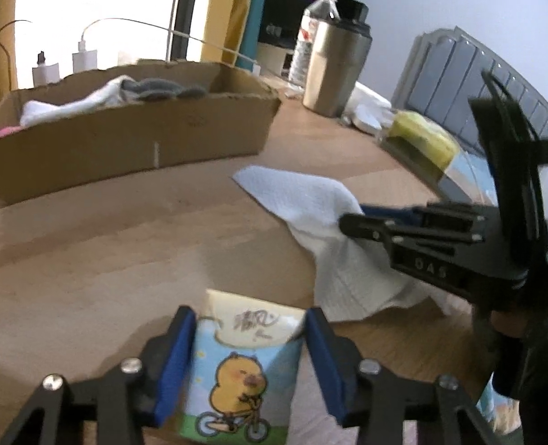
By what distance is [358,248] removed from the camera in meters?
0.202

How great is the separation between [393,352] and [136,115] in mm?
241

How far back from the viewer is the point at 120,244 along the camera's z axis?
16.1cm

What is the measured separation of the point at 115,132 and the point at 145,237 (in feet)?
0.278

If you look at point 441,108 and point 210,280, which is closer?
point 210,280

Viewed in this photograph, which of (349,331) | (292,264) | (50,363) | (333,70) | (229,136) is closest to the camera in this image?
(50,363)

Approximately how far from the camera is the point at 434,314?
0.185 metres

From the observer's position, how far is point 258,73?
1192 mm

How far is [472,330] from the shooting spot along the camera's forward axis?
183 millimetres

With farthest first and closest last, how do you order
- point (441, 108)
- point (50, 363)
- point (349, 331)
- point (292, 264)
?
1. point (441, 108)
2. point (292, 264)
3. point (349, 331)
4. point (50, 363)

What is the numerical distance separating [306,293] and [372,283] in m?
0.051

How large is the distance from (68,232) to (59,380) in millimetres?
135

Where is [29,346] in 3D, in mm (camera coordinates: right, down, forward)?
(-131, 65, 93)

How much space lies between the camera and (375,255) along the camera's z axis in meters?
0.196

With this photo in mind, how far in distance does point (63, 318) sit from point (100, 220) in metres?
0.079

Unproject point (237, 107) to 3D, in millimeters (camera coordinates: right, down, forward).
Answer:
(-29, -98, 219)

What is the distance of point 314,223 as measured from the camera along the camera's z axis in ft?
0.706

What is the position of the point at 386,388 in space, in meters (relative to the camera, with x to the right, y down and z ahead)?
(0.034, 0.047, 0.065)

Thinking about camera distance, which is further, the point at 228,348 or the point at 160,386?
the point at 228,348

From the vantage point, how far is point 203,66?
289 millimetres

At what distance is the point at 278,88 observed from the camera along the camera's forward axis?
0.488 metres

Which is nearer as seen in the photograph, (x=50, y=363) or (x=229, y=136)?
(x=50, y=363)

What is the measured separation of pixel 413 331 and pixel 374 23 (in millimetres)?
2189
